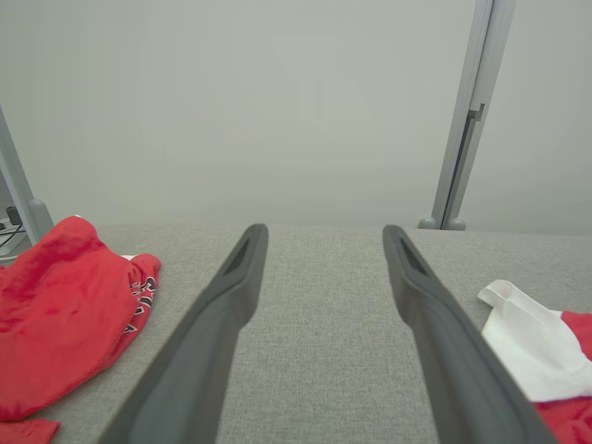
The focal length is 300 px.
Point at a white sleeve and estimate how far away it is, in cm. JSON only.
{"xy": [532, 345], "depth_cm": 21.4}
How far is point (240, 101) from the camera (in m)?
0.606
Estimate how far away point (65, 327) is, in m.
0.219
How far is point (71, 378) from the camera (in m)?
0.186
